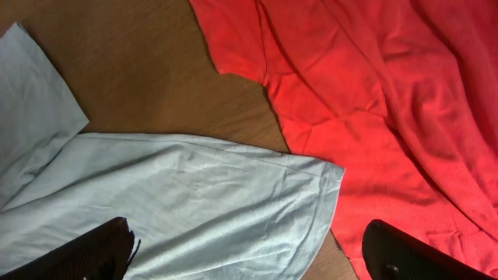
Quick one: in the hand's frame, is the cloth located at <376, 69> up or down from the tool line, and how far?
Up 25 millimetres.

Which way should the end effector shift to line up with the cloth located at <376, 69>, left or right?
Right.

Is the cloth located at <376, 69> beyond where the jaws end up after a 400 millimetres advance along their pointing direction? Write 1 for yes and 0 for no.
0

